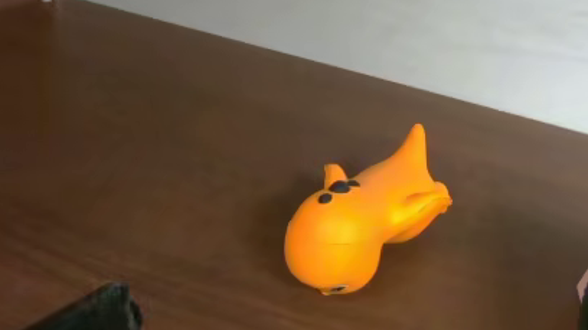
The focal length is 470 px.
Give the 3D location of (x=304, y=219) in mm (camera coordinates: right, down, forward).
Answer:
(8, 33, 287)

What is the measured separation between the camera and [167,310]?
294mm

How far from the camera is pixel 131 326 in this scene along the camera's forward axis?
0.102 m

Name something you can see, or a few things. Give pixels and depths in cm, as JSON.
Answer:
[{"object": "orange fish-like toy", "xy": [361, 219], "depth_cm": 28.7}]

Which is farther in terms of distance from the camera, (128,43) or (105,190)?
(128,43)

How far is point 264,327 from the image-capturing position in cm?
29.0

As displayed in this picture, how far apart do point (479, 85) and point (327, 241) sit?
0.401m

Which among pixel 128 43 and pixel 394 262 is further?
pixel 128 43

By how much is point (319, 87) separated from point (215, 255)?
29.8 cm

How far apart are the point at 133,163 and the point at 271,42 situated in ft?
1.012

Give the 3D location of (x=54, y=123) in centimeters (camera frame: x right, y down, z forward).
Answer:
(-20.8, -3.7, 44.2)

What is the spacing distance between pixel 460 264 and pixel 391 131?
19.2 cm

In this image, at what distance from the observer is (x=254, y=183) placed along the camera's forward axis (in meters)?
0.403

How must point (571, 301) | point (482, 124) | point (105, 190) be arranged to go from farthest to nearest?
1. point (482, 124)
2. point (105, 190)
3. point (571, 301)

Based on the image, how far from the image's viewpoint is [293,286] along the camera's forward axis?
0.318 m

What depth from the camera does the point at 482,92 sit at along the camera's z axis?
1.917 ft

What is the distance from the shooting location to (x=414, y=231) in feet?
1.063

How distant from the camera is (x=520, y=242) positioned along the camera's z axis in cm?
37.4
